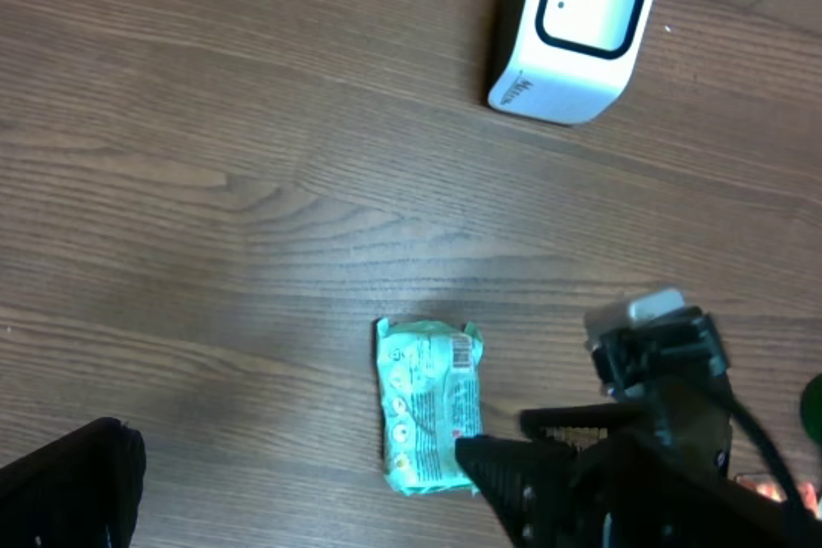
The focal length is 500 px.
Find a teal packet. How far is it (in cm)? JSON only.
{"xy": [430, 355], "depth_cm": 35.8}
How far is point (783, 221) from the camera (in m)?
0.433
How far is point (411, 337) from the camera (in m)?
0.361
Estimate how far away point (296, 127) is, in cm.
36.5
